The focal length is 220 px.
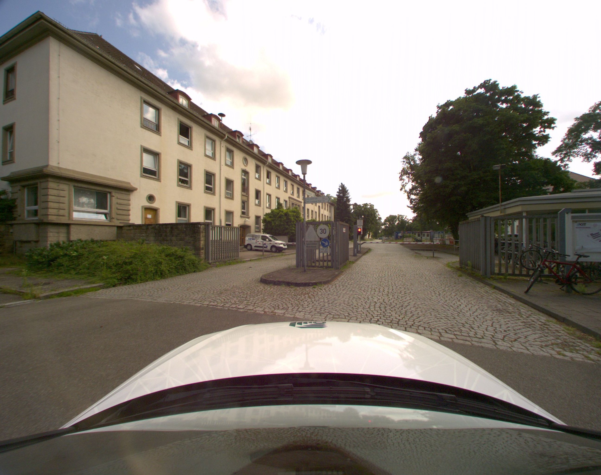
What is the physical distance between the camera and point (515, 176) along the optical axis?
78.4 feet

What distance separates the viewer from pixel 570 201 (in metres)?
13.4

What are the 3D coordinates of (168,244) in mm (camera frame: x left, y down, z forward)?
(7896, 472, 13085)

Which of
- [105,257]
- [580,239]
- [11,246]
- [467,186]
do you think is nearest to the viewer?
[580,239]

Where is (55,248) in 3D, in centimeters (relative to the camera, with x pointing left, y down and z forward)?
(1131, 54, 1023)

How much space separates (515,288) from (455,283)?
4.98 feet

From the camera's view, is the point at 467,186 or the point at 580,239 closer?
the point at 580,239

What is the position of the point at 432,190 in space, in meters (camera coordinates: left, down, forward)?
(-13.79, -4.87, 24.21)

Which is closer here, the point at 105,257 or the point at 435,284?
the point at 435,284

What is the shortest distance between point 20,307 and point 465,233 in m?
14.9

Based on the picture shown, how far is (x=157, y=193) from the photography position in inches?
673

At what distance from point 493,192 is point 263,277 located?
1058 inches

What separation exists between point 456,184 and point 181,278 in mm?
25251

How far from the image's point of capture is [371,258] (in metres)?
15.5

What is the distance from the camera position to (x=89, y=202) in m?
13.6

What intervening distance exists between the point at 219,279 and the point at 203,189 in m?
15.5

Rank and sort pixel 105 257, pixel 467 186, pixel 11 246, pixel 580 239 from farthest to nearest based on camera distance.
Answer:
pixel 467 186
pixel 11 246
pixel 105 257
pixel 580 239

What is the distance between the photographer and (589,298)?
17.4 ft

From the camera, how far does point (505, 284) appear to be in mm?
6945

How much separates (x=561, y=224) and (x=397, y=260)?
857 centimetres

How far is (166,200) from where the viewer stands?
1776cm

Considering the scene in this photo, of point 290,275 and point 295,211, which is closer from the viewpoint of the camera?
point 290,275

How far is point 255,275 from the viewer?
29.4 ft
